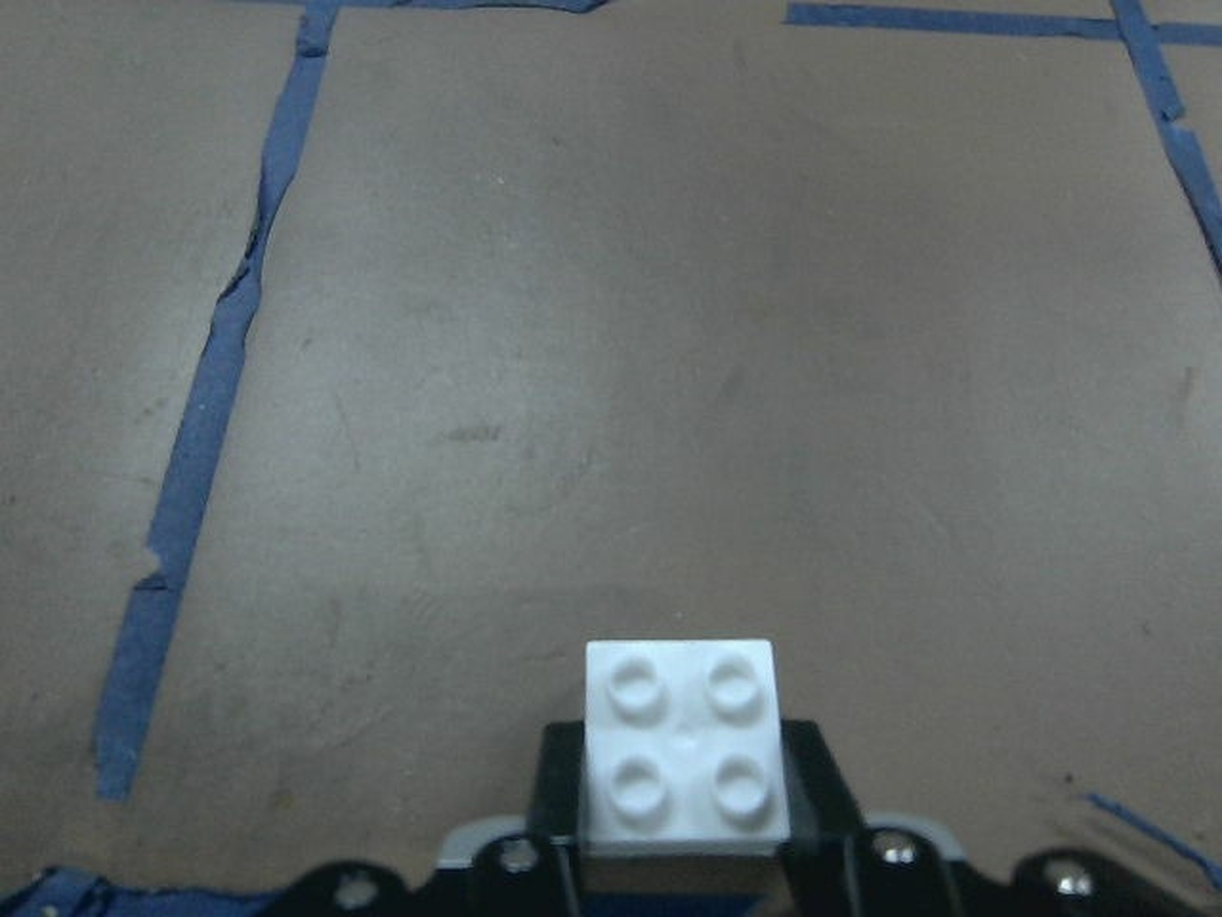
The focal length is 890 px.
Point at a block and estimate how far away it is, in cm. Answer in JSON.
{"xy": [684, 774], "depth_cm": 14.2}
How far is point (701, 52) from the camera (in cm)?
25.6
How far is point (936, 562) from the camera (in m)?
0.184
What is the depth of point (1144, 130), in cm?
24.7
